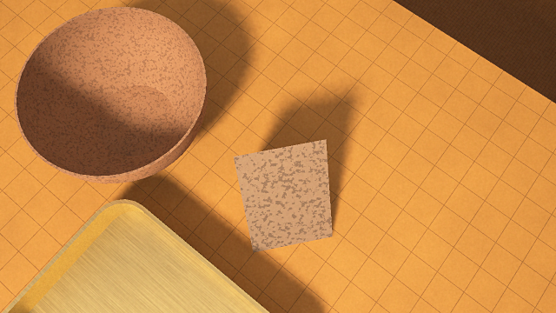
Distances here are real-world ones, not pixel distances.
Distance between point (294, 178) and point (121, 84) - 0.19 m
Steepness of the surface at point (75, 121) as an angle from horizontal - 44 degrees
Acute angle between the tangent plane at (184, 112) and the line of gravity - 51 degrees
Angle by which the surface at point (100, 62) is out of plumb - 40 degrees
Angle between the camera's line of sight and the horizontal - 71 degrees
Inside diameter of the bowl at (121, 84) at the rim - 0.14 m
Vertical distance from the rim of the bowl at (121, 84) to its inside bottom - 0.06 m
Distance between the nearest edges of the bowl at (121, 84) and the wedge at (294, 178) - 0.04 m
